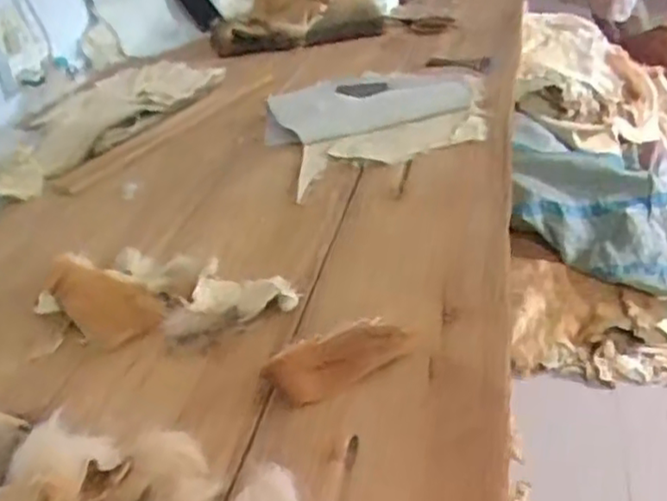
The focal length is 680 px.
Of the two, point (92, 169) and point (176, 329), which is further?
point (92, 169)

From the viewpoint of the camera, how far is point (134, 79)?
1.257 meters

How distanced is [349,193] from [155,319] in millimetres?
296

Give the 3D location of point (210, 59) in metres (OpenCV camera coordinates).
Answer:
(-0.247, -0.383, 1.352)

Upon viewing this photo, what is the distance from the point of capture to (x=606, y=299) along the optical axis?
5.247 ft

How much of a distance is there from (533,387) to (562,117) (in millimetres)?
705

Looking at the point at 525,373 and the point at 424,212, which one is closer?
the point at 424,212

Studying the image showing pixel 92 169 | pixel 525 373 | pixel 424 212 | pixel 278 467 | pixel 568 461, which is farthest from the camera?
pixel 525 373

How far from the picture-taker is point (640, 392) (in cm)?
153.9

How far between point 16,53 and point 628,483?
57.21 inches

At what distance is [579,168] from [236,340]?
1321 mm

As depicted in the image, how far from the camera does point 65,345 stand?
689 millimetres

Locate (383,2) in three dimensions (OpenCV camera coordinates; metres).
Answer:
(0.110, -0.546, 1.485)

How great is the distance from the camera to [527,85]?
171.9 cm

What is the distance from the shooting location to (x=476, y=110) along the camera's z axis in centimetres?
99.8

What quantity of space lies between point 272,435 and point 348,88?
639mm

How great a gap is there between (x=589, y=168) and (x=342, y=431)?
4.550ft

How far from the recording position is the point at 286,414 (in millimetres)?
579

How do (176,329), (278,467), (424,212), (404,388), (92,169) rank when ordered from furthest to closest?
(92,169), (424,212), (176,329), (404,388), (278,467)

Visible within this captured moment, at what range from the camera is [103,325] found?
2.266 ft

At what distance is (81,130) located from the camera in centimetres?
113.4

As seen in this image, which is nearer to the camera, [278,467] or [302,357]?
[278,467]

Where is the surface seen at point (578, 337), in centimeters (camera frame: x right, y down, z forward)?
(58.1, 20.6, 160.2)
